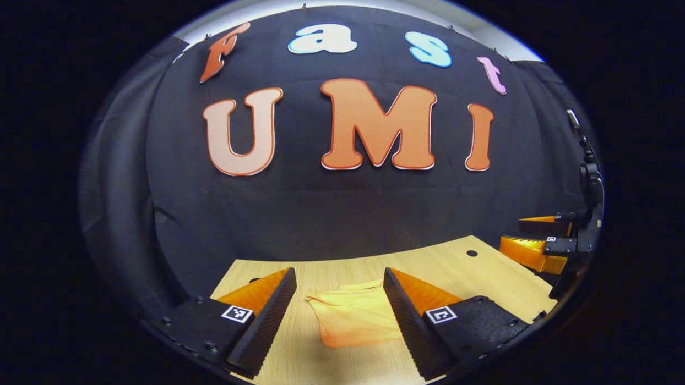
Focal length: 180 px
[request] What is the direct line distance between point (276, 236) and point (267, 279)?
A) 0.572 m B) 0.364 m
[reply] B)
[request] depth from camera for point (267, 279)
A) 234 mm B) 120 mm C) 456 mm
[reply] B)
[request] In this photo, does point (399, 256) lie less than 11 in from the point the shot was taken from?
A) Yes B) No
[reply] B)
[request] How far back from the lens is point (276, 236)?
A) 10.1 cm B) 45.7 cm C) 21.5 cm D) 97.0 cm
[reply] B)
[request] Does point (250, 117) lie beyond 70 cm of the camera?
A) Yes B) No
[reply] B)
